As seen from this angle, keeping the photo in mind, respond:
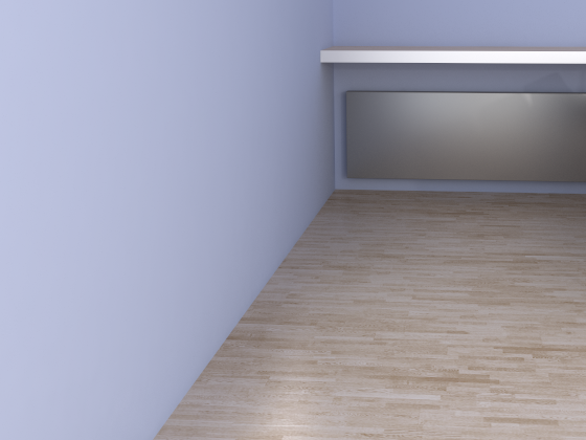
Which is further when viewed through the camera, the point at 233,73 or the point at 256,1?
the point at 256,1

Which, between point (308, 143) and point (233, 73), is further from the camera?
point (308, 143)

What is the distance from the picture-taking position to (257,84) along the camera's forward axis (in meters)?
3.49

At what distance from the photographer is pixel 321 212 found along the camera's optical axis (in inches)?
194

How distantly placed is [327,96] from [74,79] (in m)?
3.26

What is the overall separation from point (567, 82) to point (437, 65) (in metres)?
0.74

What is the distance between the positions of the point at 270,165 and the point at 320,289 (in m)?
0.54

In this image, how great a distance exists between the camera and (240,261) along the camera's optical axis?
330 cm

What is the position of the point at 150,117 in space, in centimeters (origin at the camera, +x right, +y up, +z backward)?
(-36, 26, -236)

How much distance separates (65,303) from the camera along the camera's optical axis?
1.92 meters

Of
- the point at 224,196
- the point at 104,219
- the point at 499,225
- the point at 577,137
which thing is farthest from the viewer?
the point at 577,137

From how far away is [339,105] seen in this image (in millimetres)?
5362

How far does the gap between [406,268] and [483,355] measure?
98 centimetres

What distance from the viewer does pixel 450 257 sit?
13.2 ft

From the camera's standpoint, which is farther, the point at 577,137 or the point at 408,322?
the point at 577,137

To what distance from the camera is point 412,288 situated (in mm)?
3608

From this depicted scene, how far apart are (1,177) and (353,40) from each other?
3.82m

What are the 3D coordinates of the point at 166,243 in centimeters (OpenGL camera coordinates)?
(-33, -6, -252)

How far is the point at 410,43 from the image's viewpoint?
5202 millimetres

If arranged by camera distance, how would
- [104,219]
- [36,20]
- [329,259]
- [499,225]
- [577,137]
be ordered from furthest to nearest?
[577,137] > [499,225] > [329,259] > [104,219] > [36,20]

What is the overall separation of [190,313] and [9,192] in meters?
1.14

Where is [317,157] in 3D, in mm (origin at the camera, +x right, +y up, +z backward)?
(129, 326, -4846)

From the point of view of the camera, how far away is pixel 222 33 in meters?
2.99
